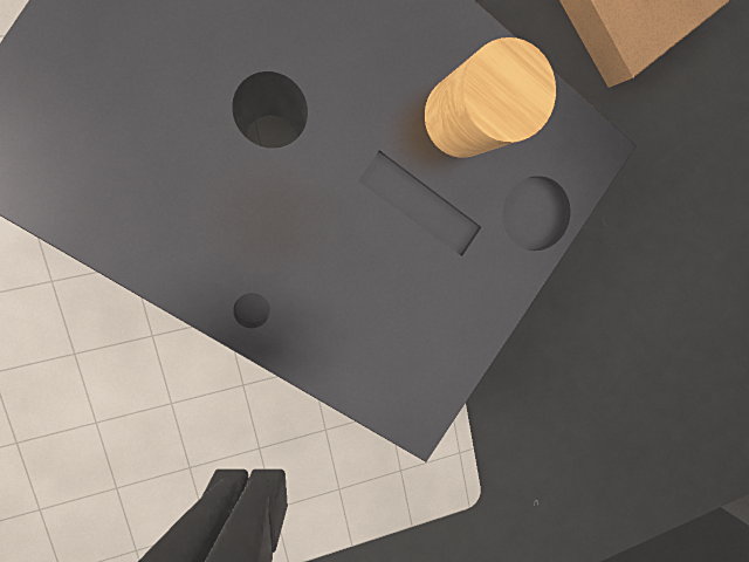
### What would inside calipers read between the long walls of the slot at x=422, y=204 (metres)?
0.015 meters

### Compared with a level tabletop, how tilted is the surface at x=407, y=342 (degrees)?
0°

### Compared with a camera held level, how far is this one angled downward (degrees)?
76°

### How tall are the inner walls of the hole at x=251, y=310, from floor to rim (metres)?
0.010 meters

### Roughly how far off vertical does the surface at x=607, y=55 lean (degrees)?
0°

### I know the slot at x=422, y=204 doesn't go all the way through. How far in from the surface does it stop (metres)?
0.003 meters

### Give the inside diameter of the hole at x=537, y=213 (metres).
0.032 meters

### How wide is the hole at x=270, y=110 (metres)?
0.028 meters

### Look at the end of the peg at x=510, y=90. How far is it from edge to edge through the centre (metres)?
0.032 meters

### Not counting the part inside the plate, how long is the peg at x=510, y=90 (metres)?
0.041 meters

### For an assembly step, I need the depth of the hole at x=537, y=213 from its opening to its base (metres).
0.006 meters

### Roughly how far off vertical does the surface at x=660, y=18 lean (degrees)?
90°

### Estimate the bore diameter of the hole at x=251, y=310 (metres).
0.014 meters

